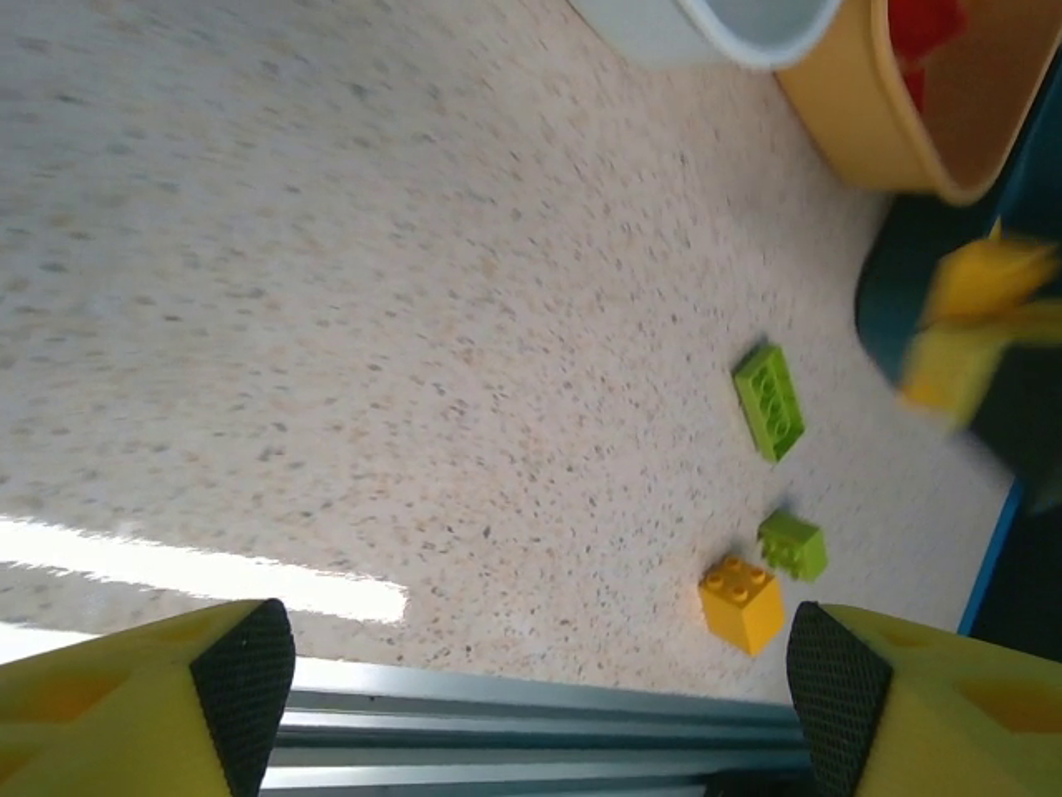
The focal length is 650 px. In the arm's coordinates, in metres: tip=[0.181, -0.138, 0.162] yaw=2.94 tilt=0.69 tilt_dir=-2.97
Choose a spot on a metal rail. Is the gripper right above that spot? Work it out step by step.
Metal rail: pixel (498, 718)
Where the gripper would land: (260, 415)
Offset right in the picture ≈ 0.095 m
Offset up in the picture ≈ -0.168 m
Picture right, in the arm's axes = (cos(yaw), sin(yaw)) = (cos(2.94), sin(2.94)) = (-0.980, 0.200)
Picture up, in the arm's axes = (-sin(yaw), cos(yaw)) = (-0.200, -0.980)
Move = offset right · picture right + offset up · picture up = 0.095 · (-0.980, 0.200) + (-0.168) · (-0.200, -0.980) = (-0.059, 0.184) m
Target = tip + move = (0.181, -0.138) + (-0.059, 0.184) = (0.122, 0.046) m
Distance to move = √((-0.059)² + 0.184²) = 0.193 m
Lined up (within 0.02 m)? 0.193 ≥ 0.02, so no
